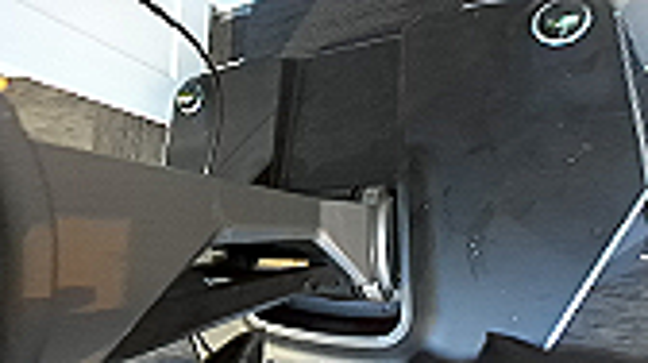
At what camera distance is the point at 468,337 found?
13.71 inches

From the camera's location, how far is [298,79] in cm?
56.2

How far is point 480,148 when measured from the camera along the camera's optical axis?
1.267 ft

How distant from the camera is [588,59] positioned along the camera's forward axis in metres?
0.360

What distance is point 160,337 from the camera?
13.6 centimetres

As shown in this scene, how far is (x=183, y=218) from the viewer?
0.136m

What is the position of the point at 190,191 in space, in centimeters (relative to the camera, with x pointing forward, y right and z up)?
(14.1, -5.2, -0.3)

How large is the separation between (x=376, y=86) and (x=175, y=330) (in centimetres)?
44.0

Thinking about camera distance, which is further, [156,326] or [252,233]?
[252,233]

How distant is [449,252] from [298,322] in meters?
0.205

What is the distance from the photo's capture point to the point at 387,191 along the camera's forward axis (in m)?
0.371

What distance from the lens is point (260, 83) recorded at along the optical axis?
0.547 m

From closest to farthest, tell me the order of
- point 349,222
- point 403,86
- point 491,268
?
1. point 349,222
2. point 491,268
3. point 403,86

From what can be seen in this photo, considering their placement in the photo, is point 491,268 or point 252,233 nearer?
point 252,233

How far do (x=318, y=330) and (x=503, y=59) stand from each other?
0.390m

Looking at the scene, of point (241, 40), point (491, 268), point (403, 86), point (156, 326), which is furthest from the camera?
point (241, 40)

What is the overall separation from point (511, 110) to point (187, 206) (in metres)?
0.380

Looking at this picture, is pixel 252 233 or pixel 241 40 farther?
pixel 241 40

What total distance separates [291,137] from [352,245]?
0.916 feet

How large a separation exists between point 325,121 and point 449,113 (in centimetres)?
18.1

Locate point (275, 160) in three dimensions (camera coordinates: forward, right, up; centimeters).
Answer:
(50.6, -5.9, 3.6)

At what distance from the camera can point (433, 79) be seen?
0.429 m

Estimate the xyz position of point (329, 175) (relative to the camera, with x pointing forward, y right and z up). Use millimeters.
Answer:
(481, 21, 12)
